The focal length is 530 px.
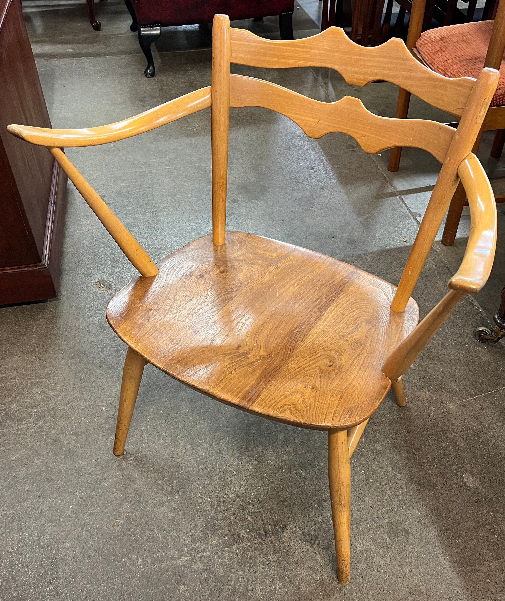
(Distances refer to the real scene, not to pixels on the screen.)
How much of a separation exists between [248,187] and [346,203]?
1.23ft

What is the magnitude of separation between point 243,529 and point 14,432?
0.58 metres

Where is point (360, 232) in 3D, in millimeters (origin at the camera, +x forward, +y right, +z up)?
(1817, 370, 235)

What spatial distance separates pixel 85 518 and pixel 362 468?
60cm

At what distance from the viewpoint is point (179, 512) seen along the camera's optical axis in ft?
3.60

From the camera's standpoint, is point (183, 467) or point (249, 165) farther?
point (249, 165)

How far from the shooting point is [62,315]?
4.97 feet

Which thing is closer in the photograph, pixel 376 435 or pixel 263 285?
pixel 263 285

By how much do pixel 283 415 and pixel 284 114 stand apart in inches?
21.9

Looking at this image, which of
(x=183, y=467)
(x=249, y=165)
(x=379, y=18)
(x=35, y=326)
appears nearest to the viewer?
(x=183, y=467)

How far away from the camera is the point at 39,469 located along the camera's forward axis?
3.82ft

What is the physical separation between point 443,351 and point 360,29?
7.81 feet

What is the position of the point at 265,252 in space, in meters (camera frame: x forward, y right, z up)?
(1.06, 0.03, 0.10)

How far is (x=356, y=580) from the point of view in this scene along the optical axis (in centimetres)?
100

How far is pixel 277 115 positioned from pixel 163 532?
1.94 meters

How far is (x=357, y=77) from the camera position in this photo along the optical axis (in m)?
0.91

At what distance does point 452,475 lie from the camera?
3.82 feet

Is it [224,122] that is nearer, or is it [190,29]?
[224,122]

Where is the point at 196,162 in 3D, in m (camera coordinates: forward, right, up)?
(2.16, -0.23, 0.56)

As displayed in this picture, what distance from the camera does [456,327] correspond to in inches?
58.6

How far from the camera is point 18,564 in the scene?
3.35 feet

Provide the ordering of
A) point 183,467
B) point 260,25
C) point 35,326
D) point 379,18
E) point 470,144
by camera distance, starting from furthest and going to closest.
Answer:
point 260,25 > point 379,18 > point 35,326 > point 183,467 > point 470,144

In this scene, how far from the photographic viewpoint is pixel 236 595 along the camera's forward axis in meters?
0.98
